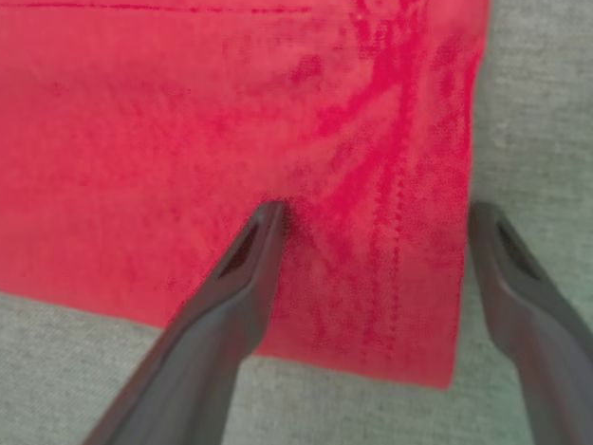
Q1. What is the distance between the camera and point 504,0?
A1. ~9 centimetres.

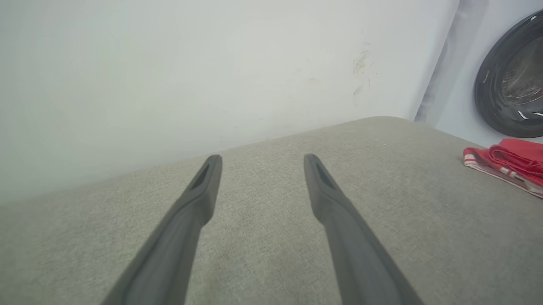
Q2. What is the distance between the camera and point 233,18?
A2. ~42 centimetres.

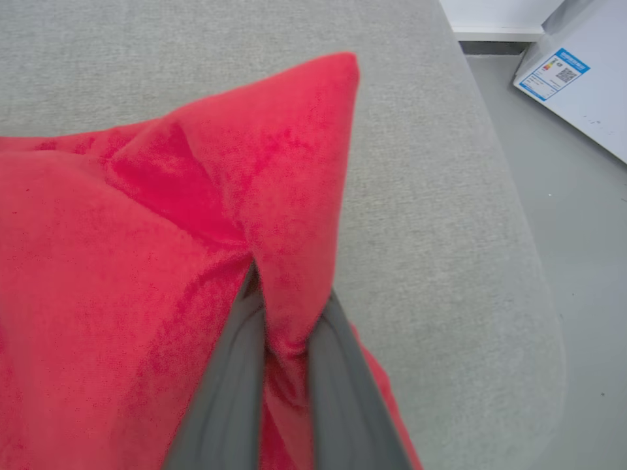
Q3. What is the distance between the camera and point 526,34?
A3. ~71 centimetres.

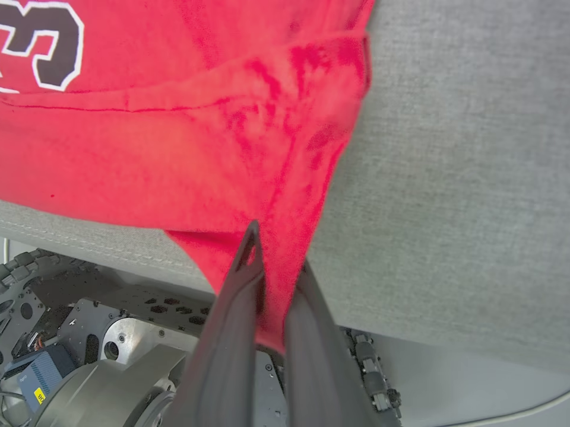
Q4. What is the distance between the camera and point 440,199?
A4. ~12 centimetres.

